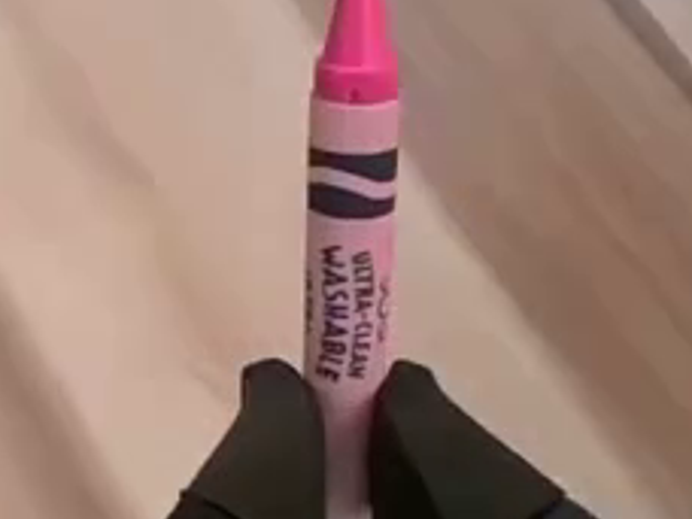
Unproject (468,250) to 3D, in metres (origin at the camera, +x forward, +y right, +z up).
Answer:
(0.161, 0.019, 0.001)

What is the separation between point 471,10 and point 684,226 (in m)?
0.046

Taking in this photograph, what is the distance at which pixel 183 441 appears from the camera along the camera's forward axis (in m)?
0.183

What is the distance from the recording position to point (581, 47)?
152mm

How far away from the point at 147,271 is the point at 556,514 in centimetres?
12.2

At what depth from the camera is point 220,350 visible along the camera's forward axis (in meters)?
0.178

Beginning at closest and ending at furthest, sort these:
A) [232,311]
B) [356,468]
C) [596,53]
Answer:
[356,468]
[596,53]
[232,311]

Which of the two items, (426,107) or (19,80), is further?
(19,80)

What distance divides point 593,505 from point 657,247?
4.2 centimetres

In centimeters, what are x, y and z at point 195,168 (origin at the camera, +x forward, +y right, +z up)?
(17.6, -2.7, 1.6)

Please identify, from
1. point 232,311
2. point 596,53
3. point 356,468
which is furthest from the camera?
point 232,311

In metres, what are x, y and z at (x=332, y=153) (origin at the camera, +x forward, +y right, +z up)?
(0.091, -0.001, 0.010)

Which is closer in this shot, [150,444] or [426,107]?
[426,107]

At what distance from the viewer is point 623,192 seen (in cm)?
15.2

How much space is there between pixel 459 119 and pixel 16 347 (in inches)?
3.92

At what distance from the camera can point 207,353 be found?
0.588 ft

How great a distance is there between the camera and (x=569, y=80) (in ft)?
0.501

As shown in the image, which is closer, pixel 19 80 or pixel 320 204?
pixel 320 204

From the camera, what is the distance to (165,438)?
7.27 inches

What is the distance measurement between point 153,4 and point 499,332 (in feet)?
0.275

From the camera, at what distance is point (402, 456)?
8.3 cm

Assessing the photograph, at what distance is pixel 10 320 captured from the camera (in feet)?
0.635

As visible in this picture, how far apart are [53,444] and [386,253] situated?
4.82 inches
